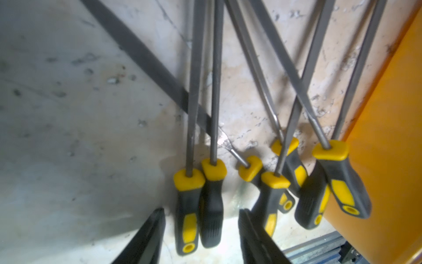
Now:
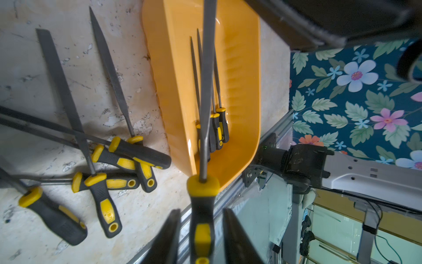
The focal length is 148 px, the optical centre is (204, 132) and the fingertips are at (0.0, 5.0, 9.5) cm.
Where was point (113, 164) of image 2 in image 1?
[289, 170]
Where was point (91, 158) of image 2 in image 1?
[286, 152]
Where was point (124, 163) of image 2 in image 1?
[299, 174]
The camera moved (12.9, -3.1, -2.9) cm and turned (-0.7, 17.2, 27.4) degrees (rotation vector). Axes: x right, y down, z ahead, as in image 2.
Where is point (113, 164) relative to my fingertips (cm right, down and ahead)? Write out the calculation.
Same point in image 1: (289, 170)
Lens distortion: small
With the camera's turn undone = (289, 170) rotated by (0.7, -17.2, -27.4) degrees = (245, 135)
Disparity in x = 245 - 113 = 132 px
Pixels from centre = 245 - 204 = 41 px
Depth = (focal length * move right - pixels from centre * move ahead) / disparity = (148 * 12.9 - 41 * (-2.9)) / 132 = (1909.2 - (-118.9)) / 132 = 2028.1 / 132 = 15.4 cm
Right of the camera: about -9.4 cm
Down from the camera: about 3.1 cm
Offset = (right, down, depth) - fingertips = (-9.4, 3.1, 15.4) - (0.0, 5.0, 9.5) = (-9.4, -1.9, 5.9) cm
Between the fingers? no
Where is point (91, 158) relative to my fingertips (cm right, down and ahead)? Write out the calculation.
Same point in image 1: (286, 152)
Lens distortion: small
With the camera's turn undone = (286, 152) rotated by (0.7, -17.2, -27.4) degrees = (236, 122)
Disparity in x = 236 - 91 = 145 px
Pixels from centre = 236 - 204 = 32 px
Depth = (focal length * move right - pixels from centre * move ahead) / disparity = (148 * 12.9 - 32 * (-2.9)) / 145 = (1909.2 - (-92.8)) / 145 = 2002 / 145 = 13.8 cm
Right of the camera: about -10.5 cm
Down from the camera: about 2.2 cm
Offset = (right, down, depth) - fingertips = (-10.5, 2.2, 13.8) - (0.0, 5.0, 9.5) = (-10.5, -2.8, 4.3) cm
Between the fingers? no
